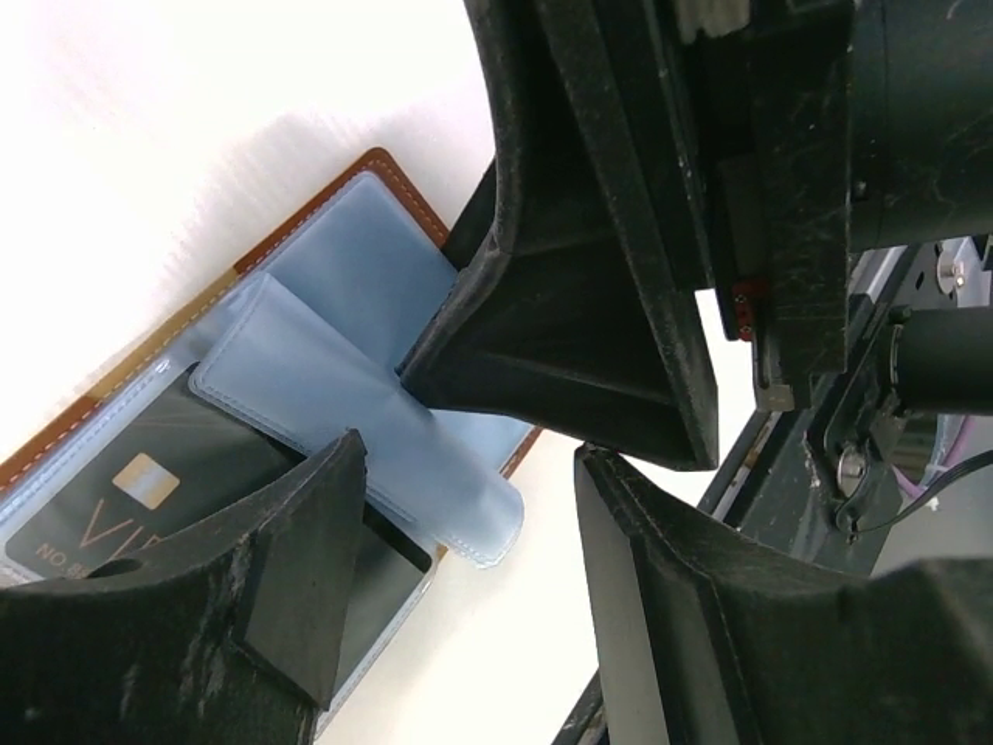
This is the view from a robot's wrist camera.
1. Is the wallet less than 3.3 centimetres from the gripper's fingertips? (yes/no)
no
